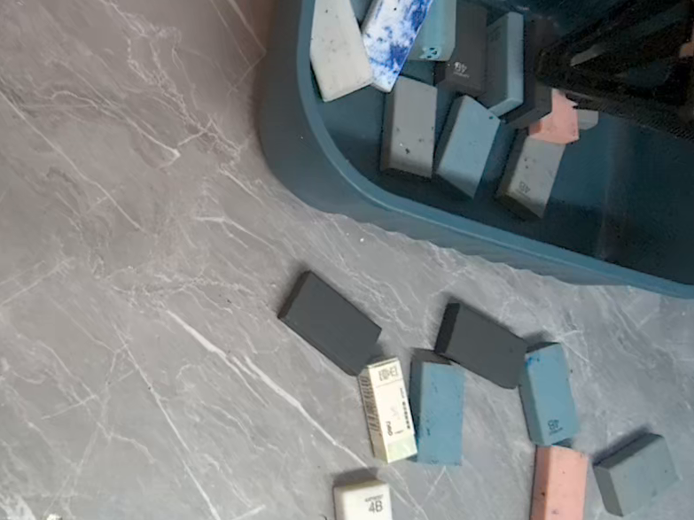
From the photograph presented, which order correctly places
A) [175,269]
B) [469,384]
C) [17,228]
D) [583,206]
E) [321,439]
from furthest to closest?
[583,206]
[469,384]
[321,439]
[175,269]
[17,228]

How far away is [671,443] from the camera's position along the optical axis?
398 mm

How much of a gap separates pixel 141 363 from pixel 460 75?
0.21 metres

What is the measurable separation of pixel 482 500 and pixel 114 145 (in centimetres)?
24.2

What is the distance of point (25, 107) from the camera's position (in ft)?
0.73

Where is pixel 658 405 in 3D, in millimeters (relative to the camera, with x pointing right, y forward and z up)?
(167, 396, -77)

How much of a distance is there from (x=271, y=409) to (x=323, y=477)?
3.8cm

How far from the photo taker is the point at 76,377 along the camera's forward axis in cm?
22.4

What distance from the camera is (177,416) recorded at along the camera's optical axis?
245 millimetres

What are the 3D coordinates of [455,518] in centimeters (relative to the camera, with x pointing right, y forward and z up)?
(4.8, 31.5, -11.8)

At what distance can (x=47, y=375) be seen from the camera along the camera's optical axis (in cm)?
21.7

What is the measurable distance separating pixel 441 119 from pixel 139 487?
0.738 feet

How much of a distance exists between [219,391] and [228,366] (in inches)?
0.43

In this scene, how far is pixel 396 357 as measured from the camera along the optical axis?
0.29 metres

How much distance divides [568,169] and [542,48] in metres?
0.07

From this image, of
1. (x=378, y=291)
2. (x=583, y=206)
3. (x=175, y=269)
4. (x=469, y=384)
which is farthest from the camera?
(x=583, y=206)

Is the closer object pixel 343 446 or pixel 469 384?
pixel 343 446

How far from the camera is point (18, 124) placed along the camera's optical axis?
0.22m

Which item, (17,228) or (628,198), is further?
(628,198)

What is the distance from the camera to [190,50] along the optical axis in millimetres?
264

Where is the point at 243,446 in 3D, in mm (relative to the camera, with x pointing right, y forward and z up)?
(-47, 259, -77)

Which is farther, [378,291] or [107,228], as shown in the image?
[378,291]

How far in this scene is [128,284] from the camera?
0.24 meters
